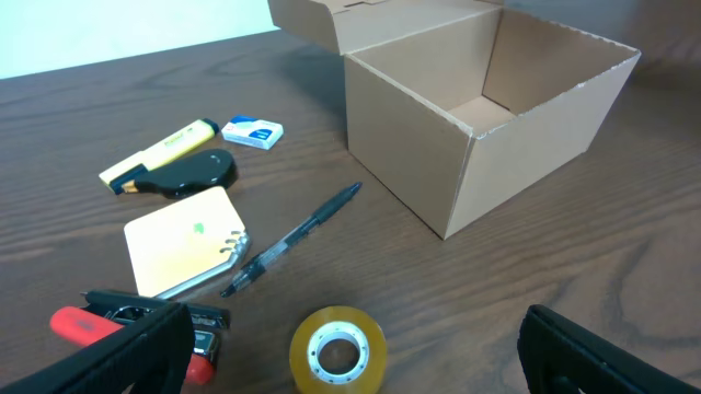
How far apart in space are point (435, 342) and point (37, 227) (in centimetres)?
32.9

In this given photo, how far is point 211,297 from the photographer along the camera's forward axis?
245mm

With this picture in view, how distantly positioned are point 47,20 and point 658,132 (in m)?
0.74

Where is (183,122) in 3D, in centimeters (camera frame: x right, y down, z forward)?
(-19.0, -8.4, 39.5)

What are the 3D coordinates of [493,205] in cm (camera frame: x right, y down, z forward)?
(11.5, 0.6, 29.2)

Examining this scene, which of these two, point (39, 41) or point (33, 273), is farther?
point (39, 41)

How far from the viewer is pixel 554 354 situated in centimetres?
7.9

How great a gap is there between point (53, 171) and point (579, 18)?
0.77 m

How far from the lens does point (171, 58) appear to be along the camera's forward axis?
508 mm

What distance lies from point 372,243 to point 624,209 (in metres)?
0.21

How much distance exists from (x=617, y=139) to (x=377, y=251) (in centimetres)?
28.6

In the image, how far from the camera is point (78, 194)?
319mm

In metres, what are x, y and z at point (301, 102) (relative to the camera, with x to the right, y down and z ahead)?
(-0.061, -0.112, 0.418)

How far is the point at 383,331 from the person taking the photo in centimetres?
22.8

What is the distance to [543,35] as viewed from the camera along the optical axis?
0.31 m

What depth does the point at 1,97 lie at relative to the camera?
44.2 centimetres

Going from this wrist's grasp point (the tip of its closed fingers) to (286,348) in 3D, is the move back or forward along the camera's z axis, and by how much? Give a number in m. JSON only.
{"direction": "forward", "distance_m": 0.126}

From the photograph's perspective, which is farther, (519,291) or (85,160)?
(85,160)

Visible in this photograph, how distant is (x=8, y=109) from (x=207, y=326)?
0.42m

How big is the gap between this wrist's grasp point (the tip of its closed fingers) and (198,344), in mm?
154

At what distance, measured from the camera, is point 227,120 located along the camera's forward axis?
1.296 feet

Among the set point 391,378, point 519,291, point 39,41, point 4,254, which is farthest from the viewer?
point 39,41

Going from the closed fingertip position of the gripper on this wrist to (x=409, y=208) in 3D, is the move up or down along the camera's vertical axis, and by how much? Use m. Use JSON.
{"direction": "up", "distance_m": 0.024}

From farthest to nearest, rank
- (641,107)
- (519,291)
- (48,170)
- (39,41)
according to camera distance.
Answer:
(39,41) > (641,107) > (48,170) > (519,291)

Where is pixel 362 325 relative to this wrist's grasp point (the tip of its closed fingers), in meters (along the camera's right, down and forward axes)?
(0.006, 0.043, 0.117)

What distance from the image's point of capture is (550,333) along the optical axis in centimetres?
8.0

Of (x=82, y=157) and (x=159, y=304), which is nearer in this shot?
(x=159, y=304)
